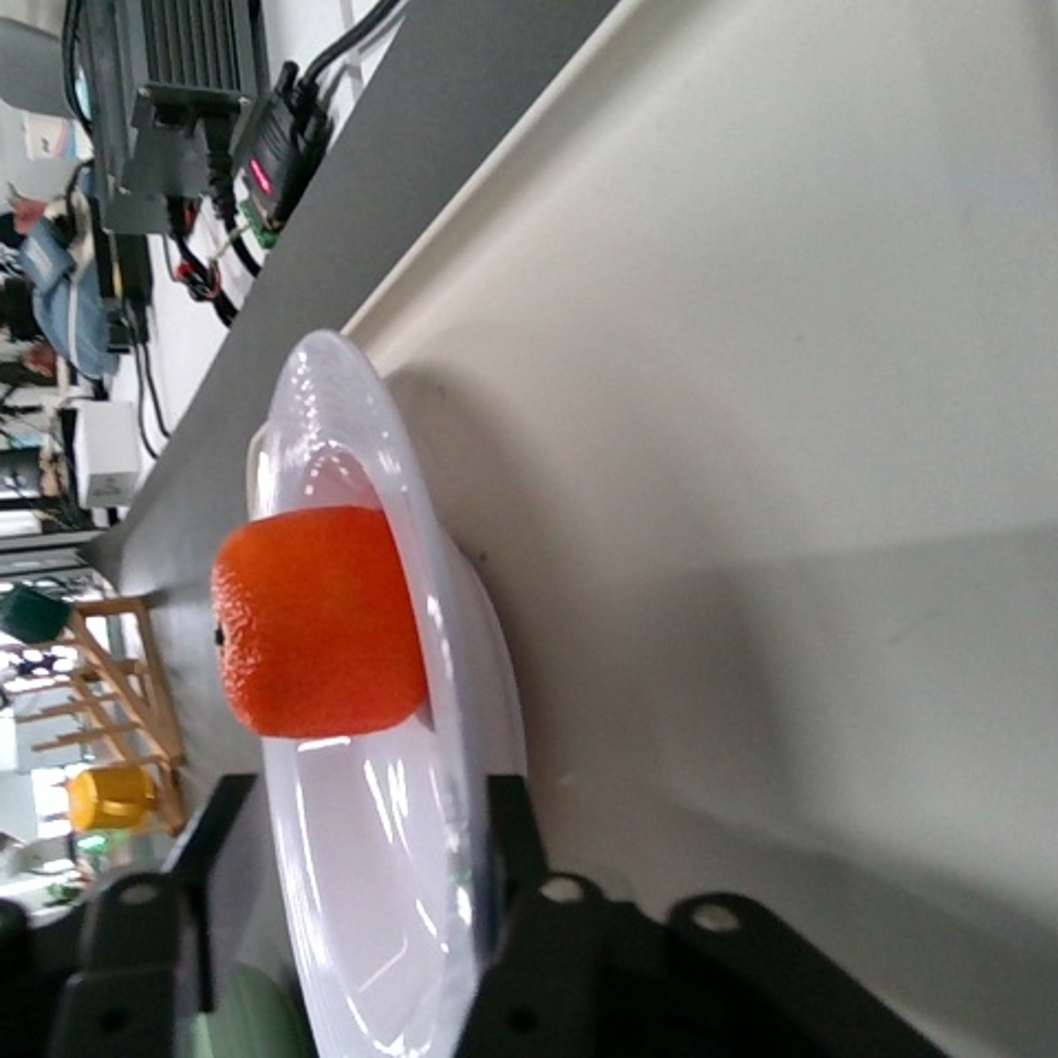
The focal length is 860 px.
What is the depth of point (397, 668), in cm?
21.4
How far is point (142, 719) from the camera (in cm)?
91.0
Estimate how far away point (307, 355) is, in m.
0.23
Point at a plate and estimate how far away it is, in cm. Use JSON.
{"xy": [380, 814], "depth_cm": 28.6}
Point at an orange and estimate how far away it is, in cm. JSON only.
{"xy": [320, 644], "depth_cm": 21.1}
